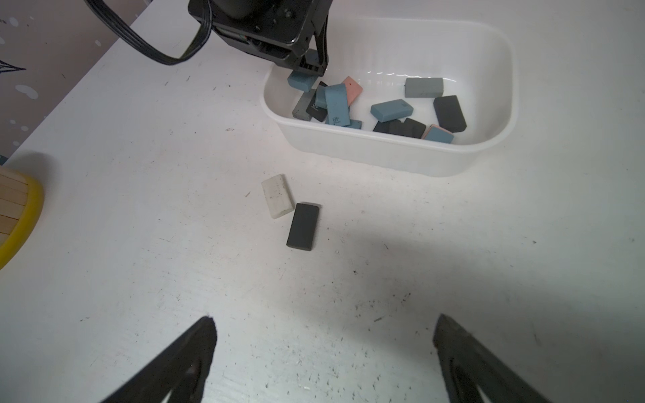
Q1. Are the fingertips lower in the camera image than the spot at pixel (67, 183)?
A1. Yep.

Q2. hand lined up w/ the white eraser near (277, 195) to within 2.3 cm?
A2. Nope.

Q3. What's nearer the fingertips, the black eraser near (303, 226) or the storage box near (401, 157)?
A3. The black eraser.

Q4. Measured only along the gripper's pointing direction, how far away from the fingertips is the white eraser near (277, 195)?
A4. 16.8 cm.

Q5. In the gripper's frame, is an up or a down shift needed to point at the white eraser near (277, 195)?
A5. Down.

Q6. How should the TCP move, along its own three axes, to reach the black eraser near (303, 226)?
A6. Left: 2.2 cm, down: 4.1 cm and forward: 13.7 cm.

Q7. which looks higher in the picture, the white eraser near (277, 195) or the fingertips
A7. The white eraser near (277, 195).

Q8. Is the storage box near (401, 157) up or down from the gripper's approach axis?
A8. Up.

